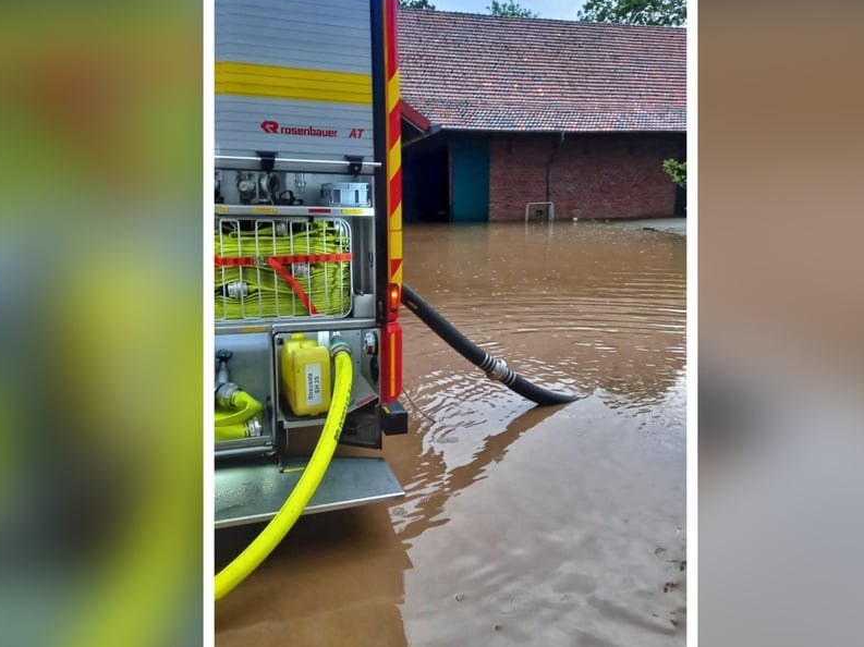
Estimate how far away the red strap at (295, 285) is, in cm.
333.9
